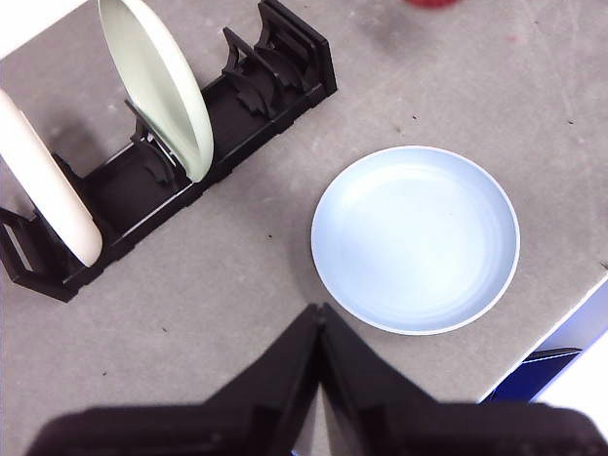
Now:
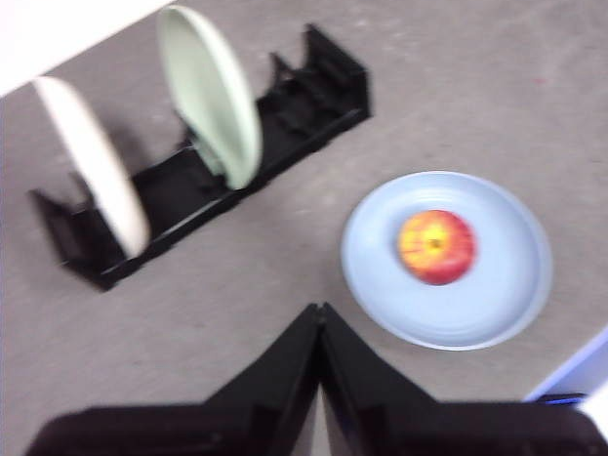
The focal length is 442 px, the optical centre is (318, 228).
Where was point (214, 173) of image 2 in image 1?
[170, 166]
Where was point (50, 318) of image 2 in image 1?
[14, 331]
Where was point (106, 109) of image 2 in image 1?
[58, 103]
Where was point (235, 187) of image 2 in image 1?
[193, 180]
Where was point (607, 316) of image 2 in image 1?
[587, 288]
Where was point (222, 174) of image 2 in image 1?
[178, 166]
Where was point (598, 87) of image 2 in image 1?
[572, 41]
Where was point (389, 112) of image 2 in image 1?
[354, 85]
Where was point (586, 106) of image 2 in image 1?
[559, 64]
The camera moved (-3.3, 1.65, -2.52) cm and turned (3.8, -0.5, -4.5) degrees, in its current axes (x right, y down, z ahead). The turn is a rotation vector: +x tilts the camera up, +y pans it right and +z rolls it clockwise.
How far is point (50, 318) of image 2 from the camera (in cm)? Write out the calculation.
Same point in image 1: (14, 331)
Lens distortion: small
With the camera's turn undone = (14, 331) rotated by (-3.8, 0.5, 4.5) degrees = (6, 337)
Disparity in x = 6 - 50 = -44 px
Pixels from centre = 6 - 318 = -312 px
Depth = (focal length * move right - pixels from centre * move ahead) / disparity = (442 * (-3.3) - (-312) * (-2.52)) / (-44) = (-1458.6 - 786.24) / (-44) = -2244.84 / (-44) = 51.0 cm
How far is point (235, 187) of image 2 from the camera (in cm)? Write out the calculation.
Same point in image 1: (193, 180)
Lens distortion: small
With the camera's turn undone = (193, 180) rotated by (-3.8, 0.5, 4.5) degrees = (201, 200)
Disparity in x = 201 - 235 = -34 px
Pixels from centre = 201 - 318 = -117 px
Depth = (focal length * move right - pixels from centre * move ahead) / disparity = (442 * (-3.3) - (-117) * (-2.52)) / (-34) = (-1458.6 - 294.84) / (-34) = -1753.44 / (-34) = 51.6 cm
